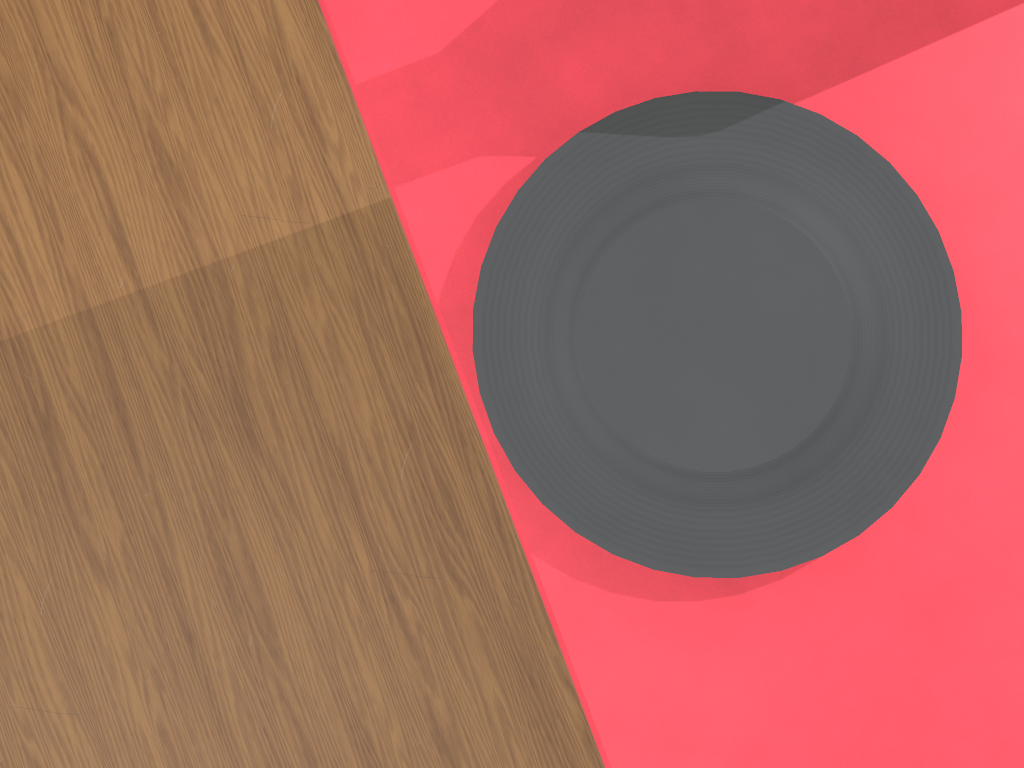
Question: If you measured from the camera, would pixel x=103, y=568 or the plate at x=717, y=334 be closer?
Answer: the plate at x=717, y=334

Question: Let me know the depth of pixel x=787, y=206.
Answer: 754 millimeters

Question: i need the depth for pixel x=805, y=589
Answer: 748 millimeters

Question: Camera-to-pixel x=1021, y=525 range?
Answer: 750 millimeters

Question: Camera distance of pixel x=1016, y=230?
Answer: 760 millimeters

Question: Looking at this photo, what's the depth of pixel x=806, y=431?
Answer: 749 millimeters

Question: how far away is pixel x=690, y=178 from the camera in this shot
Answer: 753 millimeters

